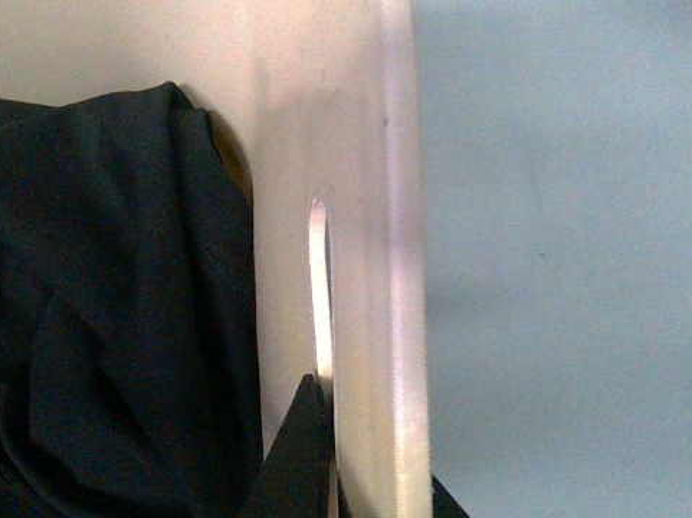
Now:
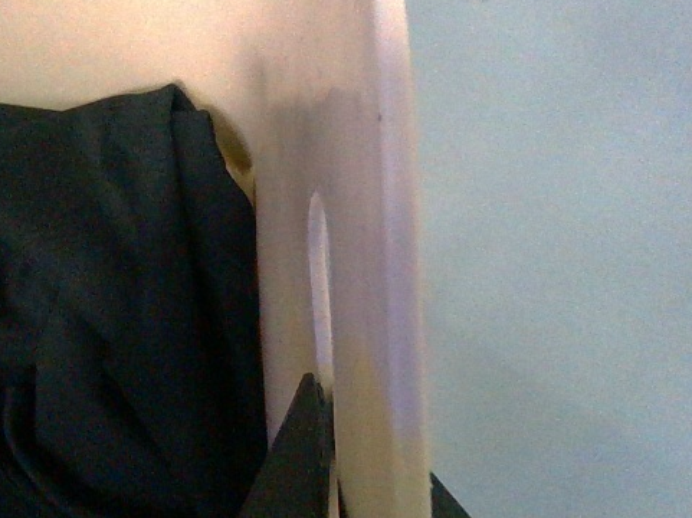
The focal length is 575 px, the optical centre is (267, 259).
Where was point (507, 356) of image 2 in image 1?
[507, 352]
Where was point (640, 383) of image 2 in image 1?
[642, 380]
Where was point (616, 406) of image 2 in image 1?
[617, 403]
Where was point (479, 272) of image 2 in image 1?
[479, 267]
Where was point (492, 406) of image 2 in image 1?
[492, 403]
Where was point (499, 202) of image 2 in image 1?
[500, 196]
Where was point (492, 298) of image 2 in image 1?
[492, 294]
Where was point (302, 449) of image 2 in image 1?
on the gripper
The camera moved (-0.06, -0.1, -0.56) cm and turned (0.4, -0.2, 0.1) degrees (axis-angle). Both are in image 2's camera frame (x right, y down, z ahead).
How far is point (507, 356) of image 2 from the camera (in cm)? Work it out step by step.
Same point in image 1: (507, 352)
Lens distortion: small
With the camera's turn undone = (507, 352) rotated by (-0.4, 0.2, -0.1) degrees = (510, 356)
Parallax in x = 510 − 507 = 3 px, too small to triangulate
Depth by eye ≈ 33.9 cm
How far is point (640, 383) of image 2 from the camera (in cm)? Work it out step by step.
Same point in image 1: (642, 380)
Lens distortion: small
With the camera's turn undone = (642, 380) rotated by (-0.4, 0.2, -0.1) degrees = (646, 384)
Parallax in x = 646 − 640 = 6 px, too small to triangulate
Depth by eye ≈ 34.6 cm
